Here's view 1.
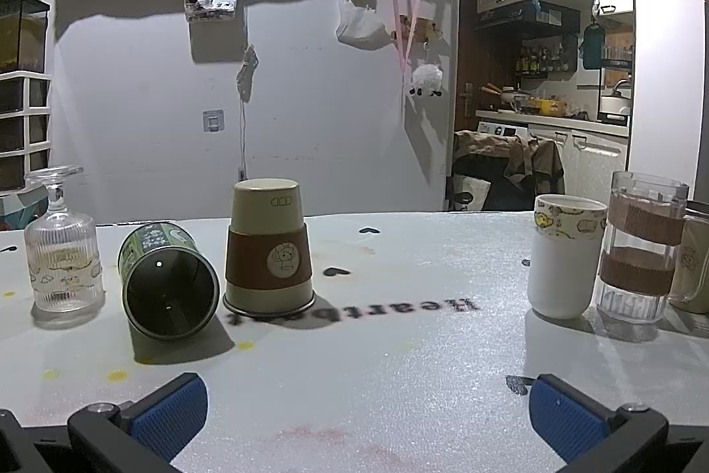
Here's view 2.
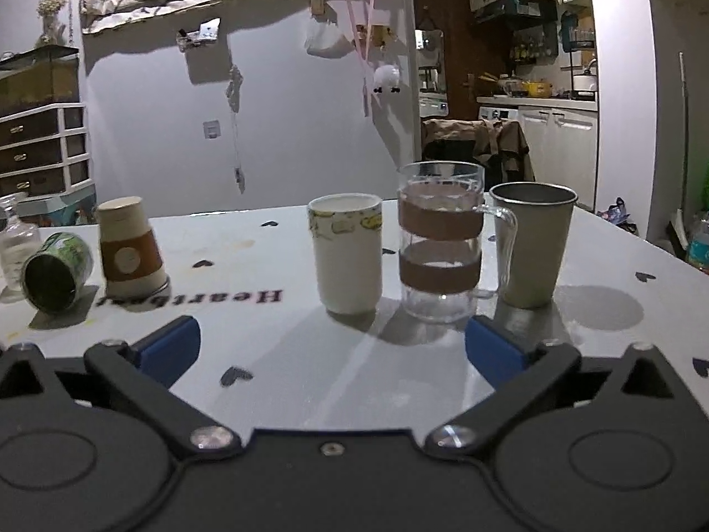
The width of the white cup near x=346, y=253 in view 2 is 2.2 inches.
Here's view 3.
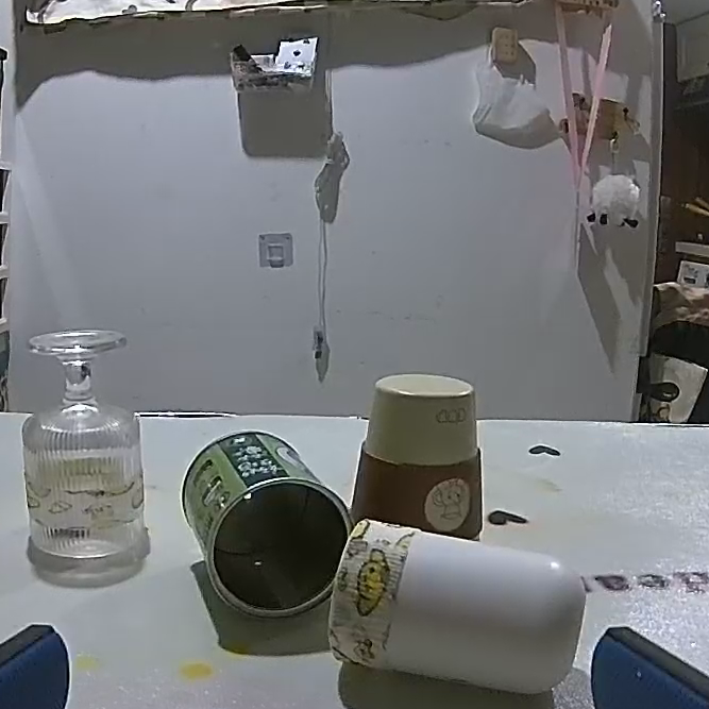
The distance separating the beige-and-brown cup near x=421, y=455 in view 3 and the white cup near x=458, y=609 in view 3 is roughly 4.8 inches.
